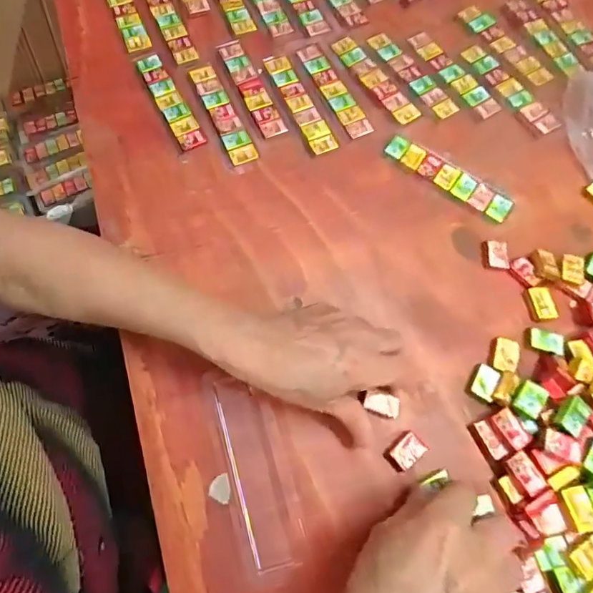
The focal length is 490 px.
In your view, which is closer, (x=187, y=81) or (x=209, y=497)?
(x=209, y=497)

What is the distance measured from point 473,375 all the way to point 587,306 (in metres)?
0.12

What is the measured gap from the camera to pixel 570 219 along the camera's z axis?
1.622 ft

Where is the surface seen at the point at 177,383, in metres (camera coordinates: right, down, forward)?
(-0.095, 0.065, 0.389)

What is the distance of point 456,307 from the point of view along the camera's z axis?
0.46 meters

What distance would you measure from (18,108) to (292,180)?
539mm

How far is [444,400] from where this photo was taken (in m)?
0.43

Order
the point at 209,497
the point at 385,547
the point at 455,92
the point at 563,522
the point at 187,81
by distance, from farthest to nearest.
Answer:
the point at 455,92 > the point at 187,81 > the point at 563,522 > the point at 209,497 > the point at 385,547

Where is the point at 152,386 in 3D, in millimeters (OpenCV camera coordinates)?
(-114, 67, 383)

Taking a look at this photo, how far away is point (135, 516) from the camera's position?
0.46 meters

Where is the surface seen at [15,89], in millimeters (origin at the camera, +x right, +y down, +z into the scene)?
(-461, -338, 690)

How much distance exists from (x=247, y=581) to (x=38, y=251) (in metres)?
0.26

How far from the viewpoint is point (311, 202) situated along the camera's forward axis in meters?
0.45

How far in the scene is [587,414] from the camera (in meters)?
0.42

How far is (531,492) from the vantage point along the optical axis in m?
0.41

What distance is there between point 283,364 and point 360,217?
177mm

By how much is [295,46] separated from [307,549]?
442mm

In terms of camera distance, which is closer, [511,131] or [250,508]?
[250,508]

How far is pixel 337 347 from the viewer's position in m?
0.35

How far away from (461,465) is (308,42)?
40.5cm

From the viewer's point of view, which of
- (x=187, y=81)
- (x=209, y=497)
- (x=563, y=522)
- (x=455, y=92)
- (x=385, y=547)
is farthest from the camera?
(x=455, y=92)

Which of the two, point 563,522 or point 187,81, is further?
point 187,81

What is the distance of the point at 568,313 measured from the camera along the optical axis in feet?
1.53
